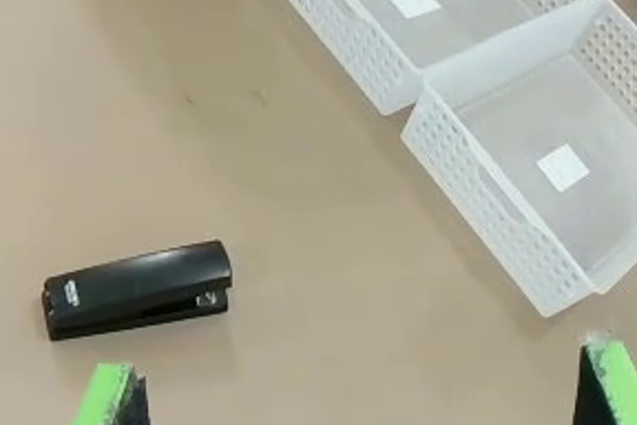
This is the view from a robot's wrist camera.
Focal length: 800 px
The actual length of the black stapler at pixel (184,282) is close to 11.4 cm.
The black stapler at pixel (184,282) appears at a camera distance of 47.2 cm.
